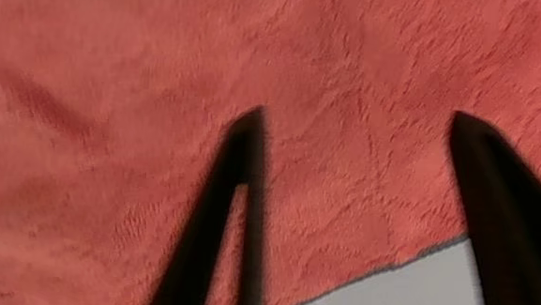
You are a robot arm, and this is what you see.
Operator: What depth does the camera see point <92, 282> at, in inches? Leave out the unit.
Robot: 7.7
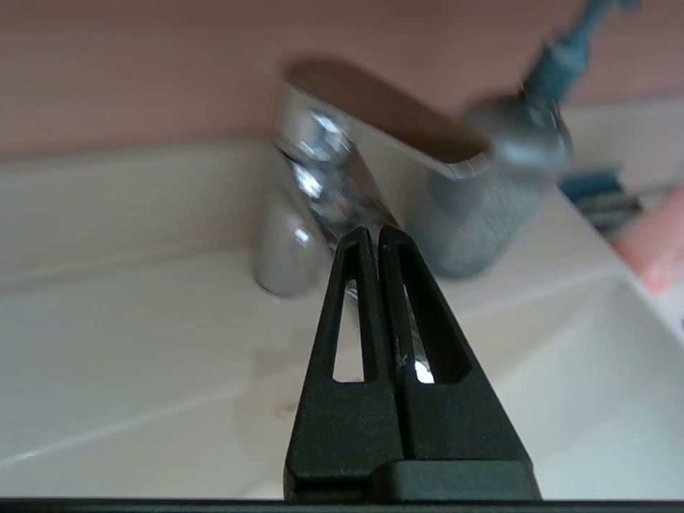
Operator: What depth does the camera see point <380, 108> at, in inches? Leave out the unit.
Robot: 7.6
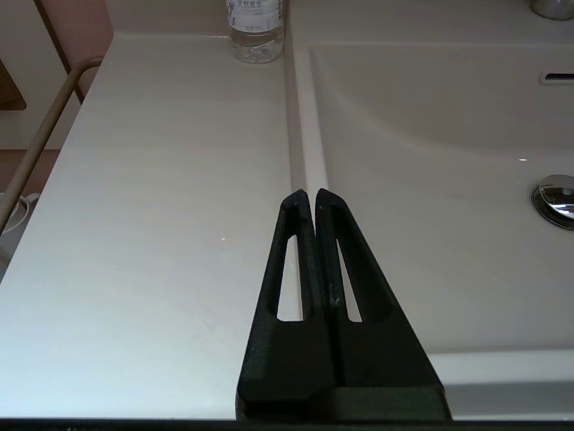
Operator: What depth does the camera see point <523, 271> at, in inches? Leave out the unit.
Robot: 15.3
